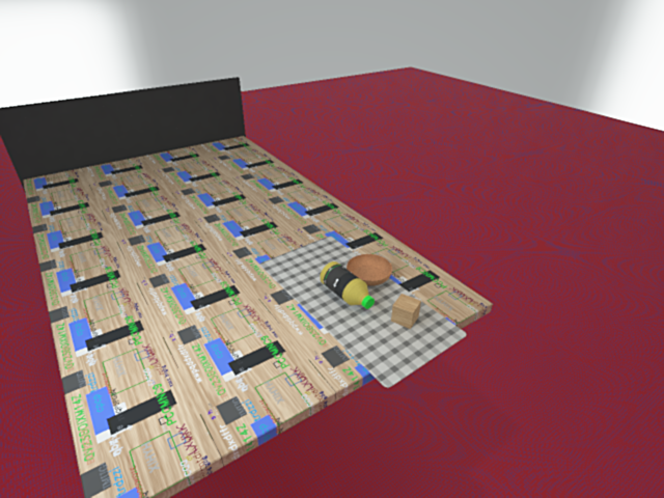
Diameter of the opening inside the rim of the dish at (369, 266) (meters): 0.119
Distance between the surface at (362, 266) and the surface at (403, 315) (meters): 0.244
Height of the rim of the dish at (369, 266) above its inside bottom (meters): 0.029
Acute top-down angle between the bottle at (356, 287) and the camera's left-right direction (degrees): 52
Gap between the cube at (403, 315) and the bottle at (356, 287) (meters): 0.050
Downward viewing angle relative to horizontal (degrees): 34
